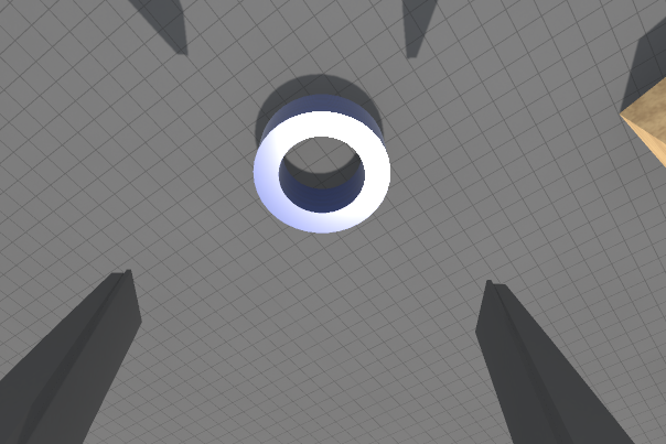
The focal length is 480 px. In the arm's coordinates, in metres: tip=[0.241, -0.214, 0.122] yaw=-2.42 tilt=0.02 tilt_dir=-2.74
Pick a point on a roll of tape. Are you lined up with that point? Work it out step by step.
Roll of tape: at (322, 202)
Where the gripper would land: (316, 136)
Error right in the picture: about 0.003 m
Error up in the picture: about -0.024 m
Picture right, in the arm's axes = (cos(yaw), sin(yaw)) = (cos(-2.42), sin(-2.42)) = (-0.751, -0.661)
Picture up, in the arm's axes = (-sin(yaw), cos(yaw)) = (0.661, -0.751)
Move = error right * picture right + error up * picture up = 0.003 * (-0.751, -0.661) + (-0.024) * (0.661, -0.751) = (-0.018, 0.016) m
New position = tip + move = (0.241, -0.214) + (-0.018, 0.016) = (0.223, -0.198) m
Distance to move = sqrt((-0.018)^2 + 0.016^2) = 0.024 m
Lined up (within 0.02 m)? 0.024 >= 0.02, so no
